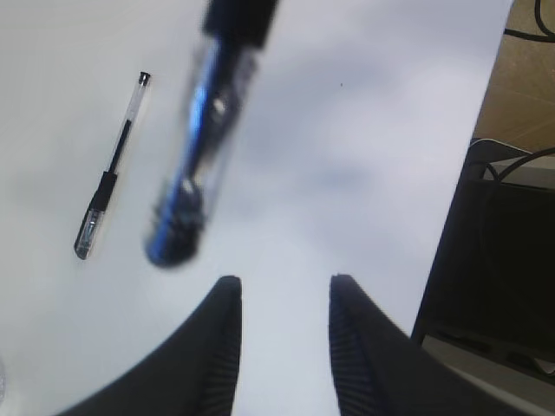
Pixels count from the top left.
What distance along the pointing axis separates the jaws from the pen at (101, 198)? The fingertips would draw even with the pen at (101, 198) after a forward move of 200 mm.
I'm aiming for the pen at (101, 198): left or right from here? Relative to my fingers, the pen at (101, 198) is on my left.
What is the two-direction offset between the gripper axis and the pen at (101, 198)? In the end effector's frame, pointing the fingers straight at the pen at (101, 198) calls for a shift of 137 mm left and 47 mm down.
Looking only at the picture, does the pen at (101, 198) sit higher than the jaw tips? Yes.
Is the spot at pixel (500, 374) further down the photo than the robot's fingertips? Yes.
